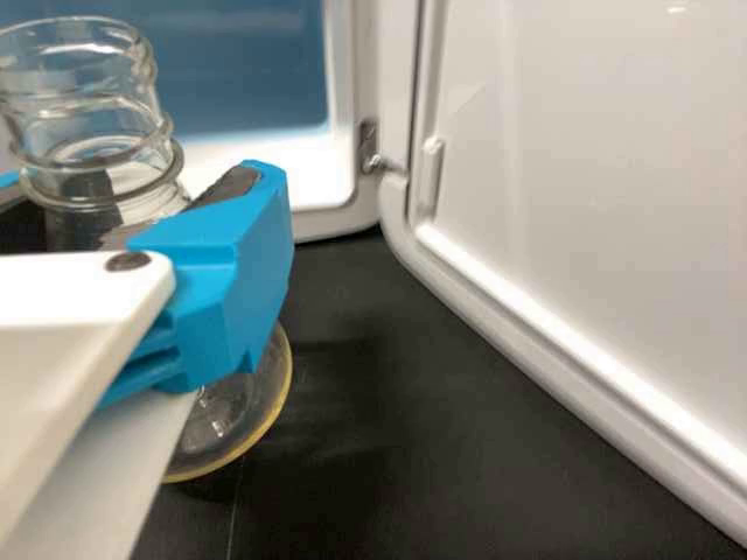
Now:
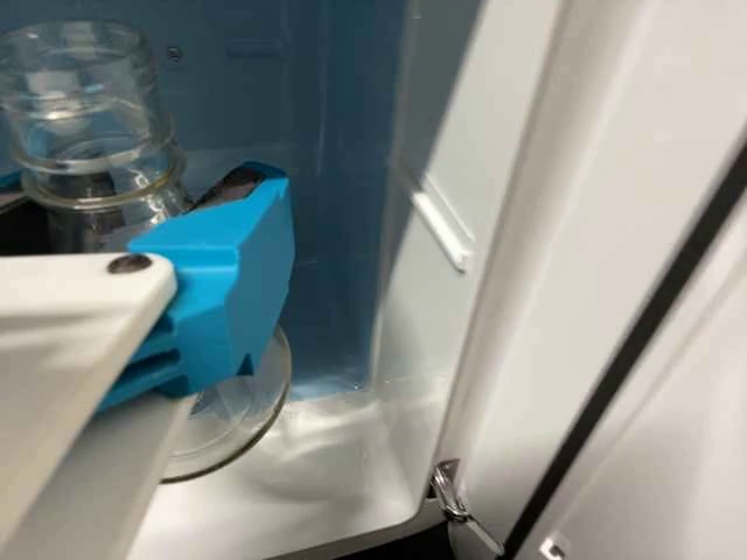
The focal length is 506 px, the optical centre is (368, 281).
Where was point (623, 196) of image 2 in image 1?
out of view
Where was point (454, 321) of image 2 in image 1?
out of view
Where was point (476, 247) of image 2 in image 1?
out of view
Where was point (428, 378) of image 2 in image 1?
[345, 23]
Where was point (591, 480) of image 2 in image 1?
[444, 29]
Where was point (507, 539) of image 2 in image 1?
[407, 161]
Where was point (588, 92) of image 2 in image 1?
out of view
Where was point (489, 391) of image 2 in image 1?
out of view
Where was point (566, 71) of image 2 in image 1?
out of view
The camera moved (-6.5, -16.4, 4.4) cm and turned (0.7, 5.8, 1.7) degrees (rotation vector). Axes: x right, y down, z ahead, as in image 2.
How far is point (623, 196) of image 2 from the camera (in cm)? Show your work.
Match in image 1: out of view, so can't triangulate
Depth by eye ≈ 11.8 cm
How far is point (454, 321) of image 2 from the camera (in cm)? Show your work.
Match in image 1: out of view, so can't triangulate
Depth by eye ≈ 17.4 cm
